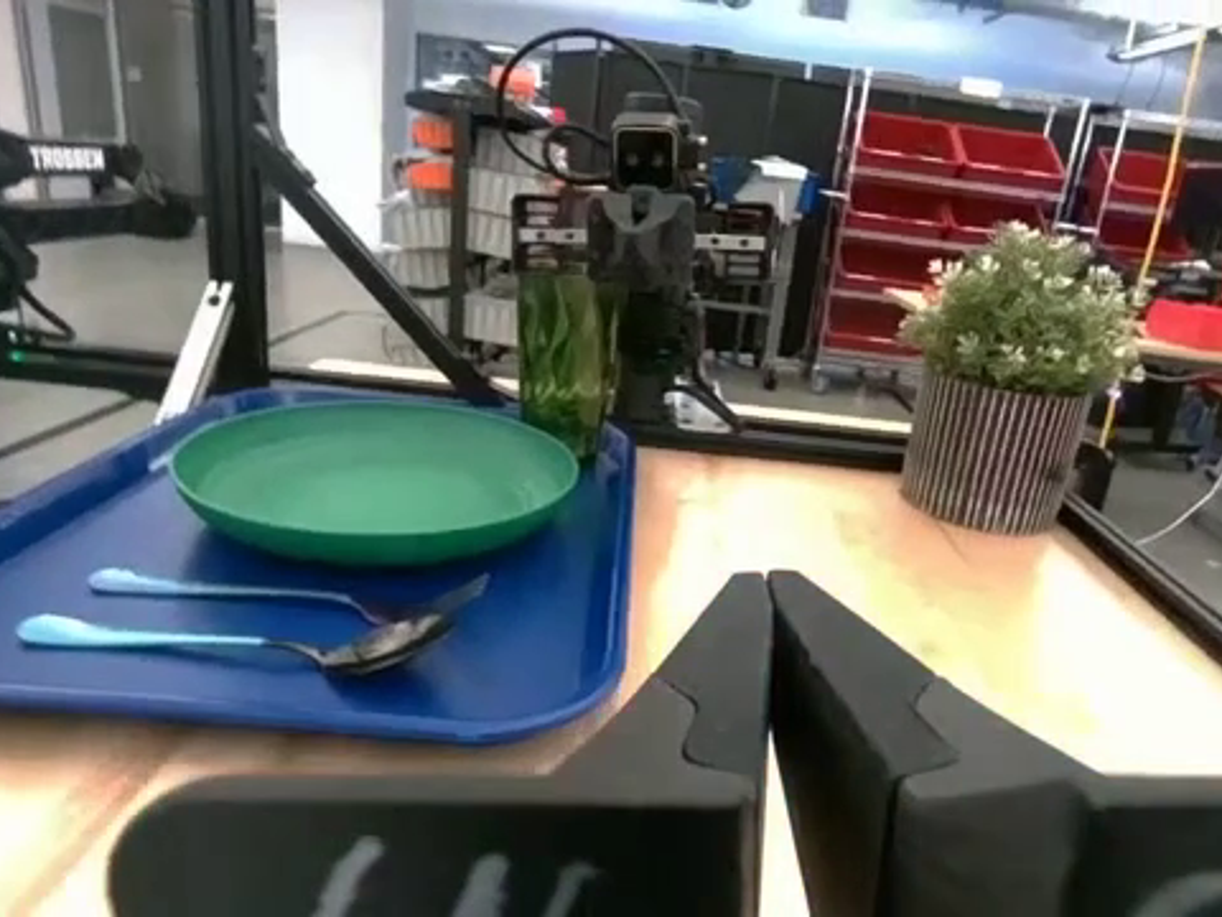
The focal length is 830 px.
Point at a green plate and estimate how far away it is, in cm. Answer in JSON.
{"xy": [352, 482], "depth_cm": 56.1}
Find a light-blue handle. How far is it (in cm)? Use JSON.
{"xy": [57, 632], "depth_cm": 37.4}
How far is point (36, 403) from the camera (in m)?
3.32
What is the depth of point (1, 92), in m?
4.32
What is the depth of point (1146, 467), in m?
3.72
